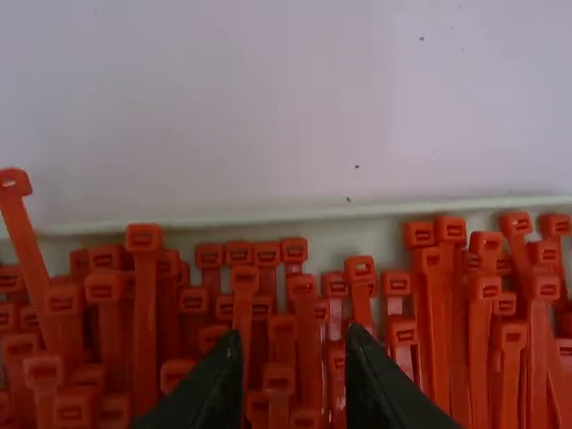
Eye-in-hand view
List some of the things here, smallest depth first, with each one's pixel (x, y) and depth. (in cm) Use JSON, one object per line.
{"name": "red zip tie", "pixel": [104, 290], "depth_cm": 9.5}
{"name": "red zip tie", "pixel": [64, 303], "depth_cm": 9.6}
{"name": "red zip tie", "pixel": [115, 412], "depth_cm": 9.6}
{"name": "red zip tie", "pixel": [15, 185], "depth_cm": 9.9}
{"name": "red zip tie", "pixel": [172, 371], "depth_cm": 10.0}
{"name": "red zip tie", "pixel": [16, 347], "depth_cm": 10.1}
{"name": "red zip tie", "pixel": [143, 240], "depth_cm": 10.1}
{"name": "red zip tie", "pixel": [279, 381], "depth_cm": 10.5}
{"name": "red zip tie", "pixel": [169, 331], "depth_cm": 10.8}
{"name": "red zip tie", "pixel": [483, 290], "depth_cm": 10.8}
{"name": "red zip tie", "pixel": [193, 307], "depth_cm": 11.1}
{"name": "red zip tie", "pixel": [282, 328], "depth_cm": 11.2}
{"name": "red zip tie", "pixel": [401, 334], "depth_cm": 11.2}
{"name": "red zip tie", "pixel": [509, 339], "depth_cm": 11.5}
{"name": "red zip tie", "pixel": [209, 257], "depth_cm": 11.5}
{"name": "red zip tie", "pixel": [302, 289], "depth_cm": 11.6}
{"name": "red zip tie", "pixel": [359, 272], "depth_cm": 11.7}
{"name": "red zip tie", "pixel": [266, 256], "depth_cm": 11.7}
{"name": "red zip tie", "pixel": [333, 285], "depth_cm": 12.0}

